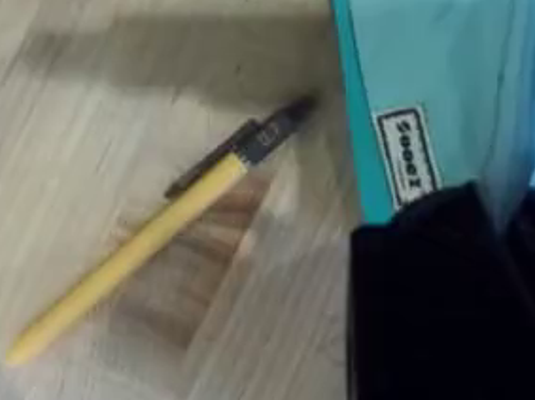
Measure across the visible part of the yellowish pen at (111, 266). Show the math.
Physical span ≈ 14.4 cm
Edges: (6, 360), (298, 100)
Span in the image = √((298 − 6)² + (360 − 100)²) = 391 px
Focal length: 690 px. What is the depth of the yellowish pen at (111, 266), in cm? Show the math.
Distance = focal length × physical span ÷ span in the image = 690 × 14.4 ÷ 391 = 25.4 cm
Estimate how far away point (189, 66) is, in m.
0.26
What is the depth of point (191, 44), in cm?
26.0
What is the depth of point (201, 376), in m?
0.26
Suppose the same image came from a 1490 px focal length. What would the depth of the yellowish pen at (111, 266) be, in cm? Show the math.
Distance = focal length × physical span ÷ span in the image = 1490 × 14.4 ÷ 391 = 54.9 cm
